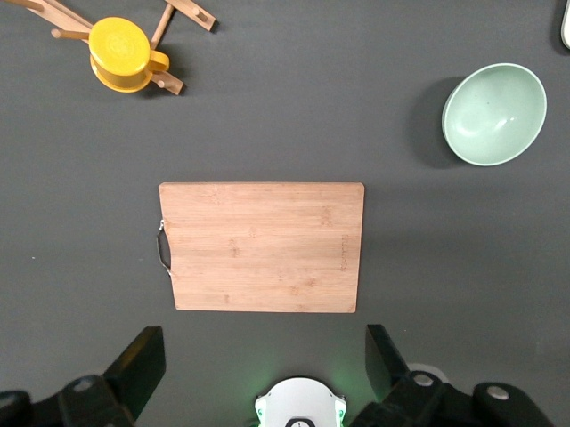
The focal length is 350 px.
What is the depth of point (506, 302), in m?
0.617
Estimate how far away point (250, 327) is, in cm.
65.5
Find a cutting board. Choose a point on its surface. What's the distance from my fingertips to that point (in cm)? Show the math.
Where the fingertips would meet: pixel (266, 347), depth ≈ 16.4 cm
Cutting board: pixel (263, 246), depth ≈ 58.5 cm
Forward = object depth - fingertip depth = 58.5 - 16.4 = 42.1 cm
Right of the fingertips ≈ -3.1 cm
Down from the fingertips ≈ -1.2 cm
Total distance = sqrt(forward^2 + right^2 + down^2) = sqrt(42.1^2 + (-3.1)^2 + (-1.2)^2) = 42.2 cm
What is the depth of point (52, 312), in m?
0.663
